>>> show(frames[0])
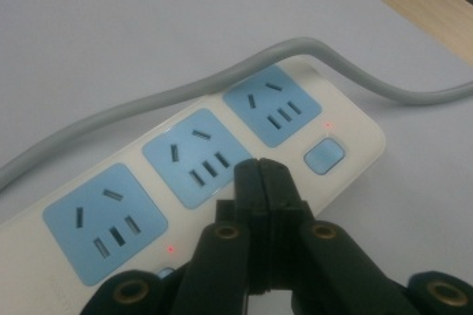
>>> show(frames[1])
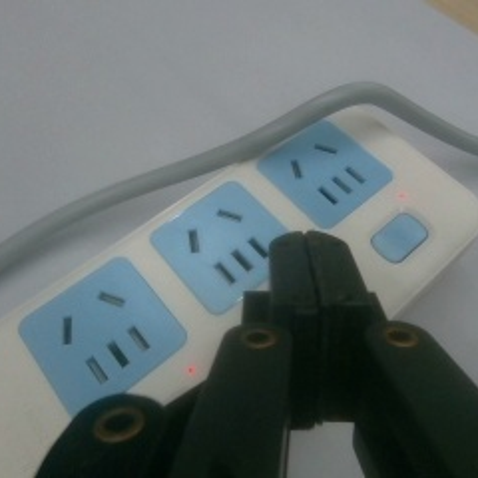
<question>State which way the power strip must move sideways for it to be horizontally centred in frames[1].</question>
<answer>Right</answer>
